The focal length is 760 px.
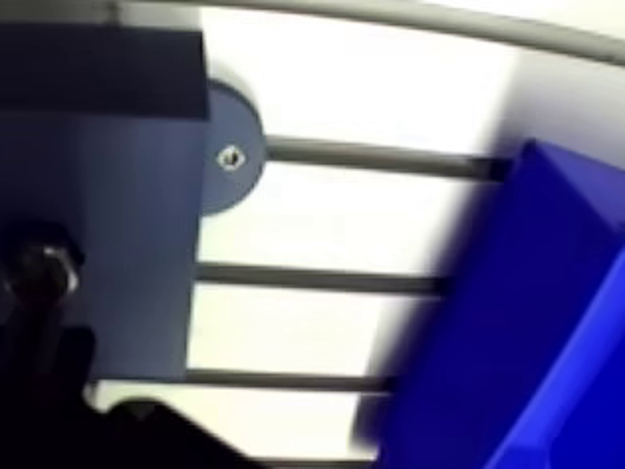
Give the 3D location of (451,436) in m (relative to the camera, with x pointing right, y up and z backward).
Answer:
(0.050, -0.069, -0.255)

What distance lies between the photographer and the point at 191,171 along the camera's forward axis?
16.7 cm

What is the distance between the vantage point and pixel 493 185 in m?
0.264

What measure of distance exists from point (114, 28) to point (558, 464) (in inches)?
10.55

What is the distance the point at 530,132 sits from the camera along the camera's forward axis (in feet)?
0.834

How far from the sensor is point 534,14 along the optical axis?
0.759 ft

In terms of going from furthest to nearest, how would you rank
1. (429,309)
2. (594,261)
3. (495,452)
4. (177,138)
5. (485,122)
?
(429,309) → (485,122) → (495,452) → (594,261) → (177,138)

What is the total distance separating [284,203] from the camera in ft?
0.839

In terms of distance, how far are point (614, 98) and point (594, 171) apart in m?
0.029

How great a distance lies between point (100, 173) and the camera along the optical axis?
0.538 feet

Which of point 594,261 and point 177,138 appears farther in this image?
point 594,261

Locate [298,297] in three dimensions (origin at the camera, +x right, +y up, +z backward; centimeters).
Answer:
(-0.5, -2.3, -27.7)

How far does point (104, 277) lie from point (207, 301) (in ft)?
0.317

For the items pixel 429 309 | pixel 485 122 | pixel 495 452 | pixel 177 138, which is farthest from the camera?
pixel 429 309

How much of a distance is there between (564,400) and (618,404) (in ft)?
0.100

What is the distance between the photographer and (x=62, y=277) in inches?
6.51

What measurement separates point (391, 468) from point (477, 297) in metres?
0.080

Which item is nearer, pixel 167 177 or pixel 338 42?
pixel 167 177

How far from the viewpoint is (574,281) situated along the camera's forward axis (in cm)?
20.9

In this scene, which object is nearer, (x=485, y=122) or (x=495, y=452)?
(x=495, y=452)

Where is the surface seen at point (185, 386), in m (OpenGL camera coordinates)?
(-0.050, -0.060, -0.294)

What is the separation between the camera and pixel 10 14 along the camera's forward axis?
0.680ft

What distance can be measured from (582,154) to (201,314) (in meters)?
0.151
